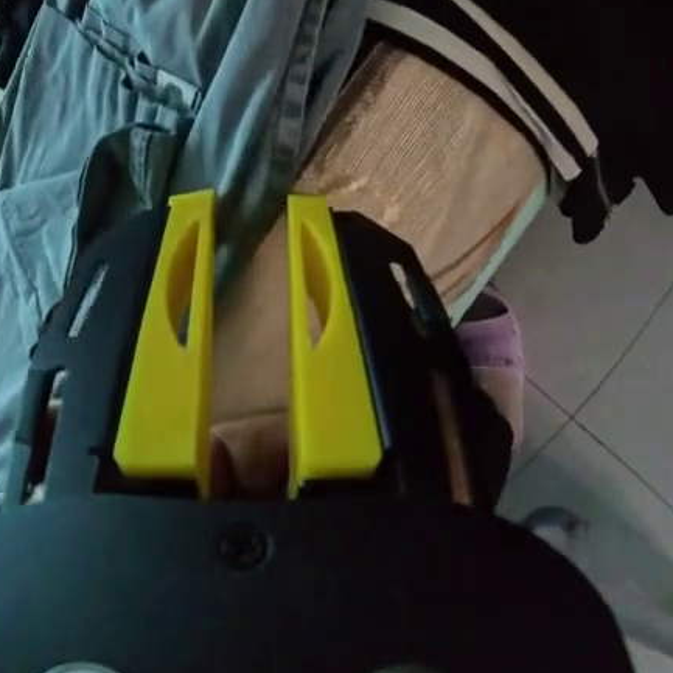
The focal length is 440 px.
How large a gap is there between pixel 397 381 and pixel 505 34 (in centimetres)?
19.3

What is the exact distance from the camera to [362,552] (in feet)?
0.18

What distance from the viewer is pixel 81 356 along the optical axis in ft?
0.23

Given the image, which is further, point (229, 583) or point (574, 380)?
point (574, 380)

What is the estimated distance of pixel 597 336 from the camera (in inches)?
26.74

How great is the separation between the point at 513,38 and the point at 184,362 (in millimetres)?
213

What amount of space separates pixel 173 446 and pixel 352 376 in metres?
0.03

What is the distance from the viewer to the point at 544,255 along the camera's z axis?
2.330ft

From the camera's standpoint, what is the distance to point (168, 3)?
0.585 feet

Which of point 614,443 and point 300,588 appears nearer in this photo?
point 300,588

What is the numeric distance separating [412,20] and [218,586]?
0.724 feet

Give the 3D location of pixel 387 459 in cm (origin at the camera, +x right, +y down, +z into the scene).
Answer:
(0.8, 2.0, 7.0)

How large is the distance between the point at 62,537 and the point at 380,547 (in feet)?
0.13

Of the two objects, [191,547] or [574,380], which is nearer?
[191,547]

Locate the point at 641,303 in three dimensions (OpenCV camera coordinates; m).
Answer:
(0.508, -0.023, 0.647)

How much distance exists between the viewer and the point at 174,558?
0.05 m

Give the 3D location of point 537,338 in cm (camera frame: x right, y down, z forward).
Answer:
(34.2, 1.6, 72.5)

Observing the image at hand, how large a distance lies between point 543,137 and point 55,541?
251 millimetres

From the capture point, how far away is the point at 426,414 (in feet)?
0.25

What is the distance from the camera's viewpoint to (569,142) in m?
0.20

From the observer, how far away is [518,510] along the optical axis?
74.6 centimetres
